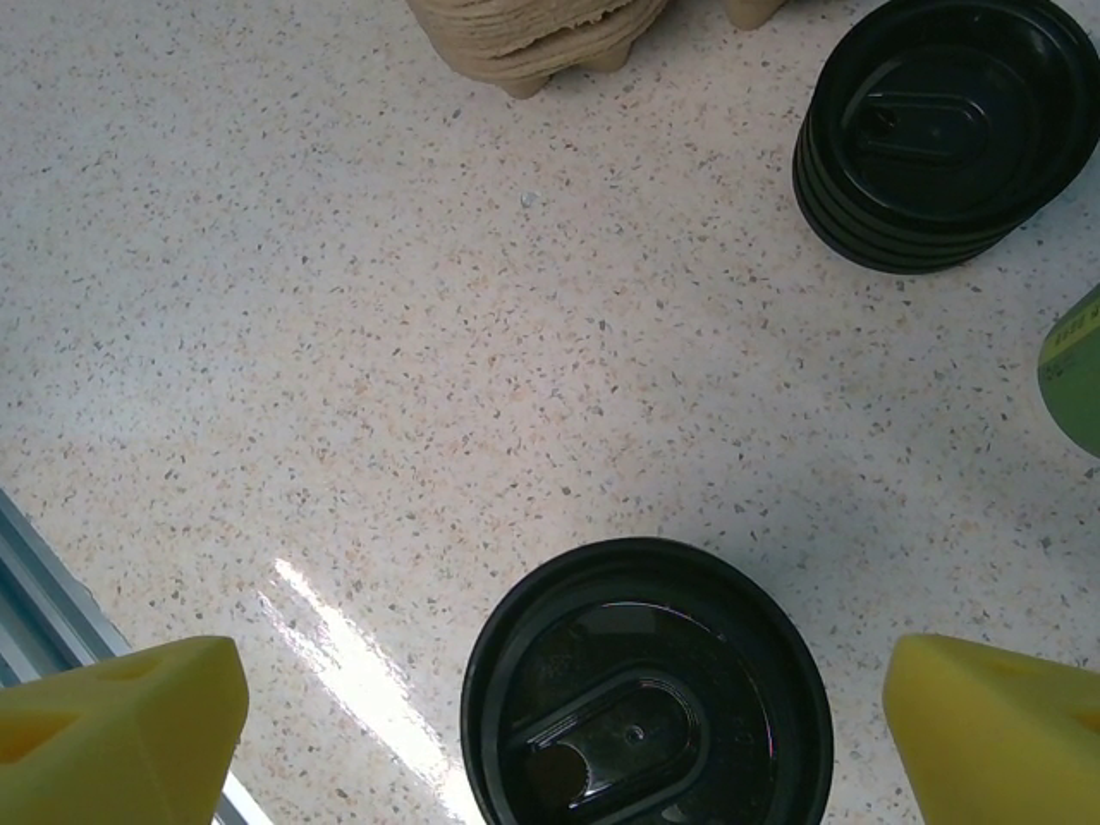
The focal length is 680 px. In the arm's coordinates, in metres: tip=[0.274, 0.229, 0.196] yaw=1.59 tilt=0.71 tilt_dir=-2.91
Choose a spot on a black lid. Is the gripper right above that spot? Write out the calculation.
Black lid: at (643, 688)
Spot straight below the gripper: (612, 632)
Offset right in the picture ≈ 0.007 m
Offset up in the picture ≈ -0.012 m
Picture right, in the arm's axes = (cos(yaw), sin(yaw)) = (cos(1.59), sin(1.59)) = (-0.019, 1.000)
Picture up, in the arm's axes = (-sin(yaw), cos(yaw)) = (-1.000, -0.019)
Move = offset right × picture right + offset up × picture up = 0.007 × (-0.019, 1.000) + (-0.012) × (-1.000, -0.019) = (0.012, 0.007) m
Target = tip + move = (0.274, 0.229) + (0.012, 0.007) = (0.286, 0.236) m
Distance to move = √(0.012² + 0.007²) = 0.014 m
Lined up (within 0.02 m)? 0.014 < 0.02, so yes
